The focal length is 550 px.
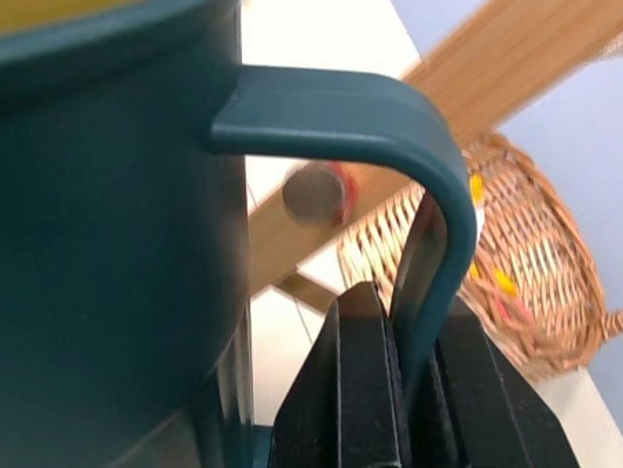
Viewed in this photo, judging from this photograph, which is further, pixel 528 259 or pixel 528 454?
pixel 528 259

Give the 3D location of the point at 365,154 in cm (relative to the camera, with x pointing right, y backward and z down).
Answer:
(0.6, -6.1, -0.9)

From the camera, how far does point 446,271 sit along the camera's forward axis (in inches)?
2.59

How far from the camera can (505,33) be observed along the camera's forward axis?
11.3 centimetres

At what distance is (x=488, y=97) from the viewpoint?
0.386 feet

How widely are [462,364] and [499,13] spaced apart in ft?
0.254

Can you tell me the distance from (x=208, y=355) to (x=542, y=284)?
360 millimetres

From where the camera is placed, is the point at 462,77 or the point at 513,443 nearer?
the point at 513,443

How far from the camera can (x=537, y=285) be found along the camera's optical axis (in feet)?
1.273

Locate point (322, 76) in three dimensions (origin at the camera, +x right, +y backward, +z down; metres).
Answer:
(0.001, -0.072, -0.020)

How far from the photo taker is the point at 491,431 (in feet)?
0.200

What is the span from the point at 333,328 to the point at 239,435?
0.035m

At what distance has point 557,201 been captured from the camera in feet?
1.261

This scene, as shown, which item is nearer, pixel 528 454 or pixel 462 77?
pixel 528 454

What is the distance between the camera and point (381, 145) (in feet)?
0.200

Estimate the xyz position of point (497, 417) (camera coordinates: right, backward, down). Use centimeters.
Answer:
(2.2, -6.3, 2.2)

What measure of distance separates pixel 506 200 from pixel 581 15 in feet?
0.986

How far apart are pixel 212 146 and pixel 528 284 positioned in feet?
1.211

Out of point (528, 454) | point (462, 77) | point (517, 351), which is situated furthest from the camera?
point (517, 351)

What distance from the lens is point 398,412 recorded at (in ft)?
0.210

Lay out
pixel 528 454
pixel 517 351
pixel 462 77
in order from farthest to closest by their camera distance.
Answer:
pixel 517 351, pixel 462 77, pixel 528 454

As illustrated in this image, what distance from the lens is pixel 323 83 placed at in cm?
7.0
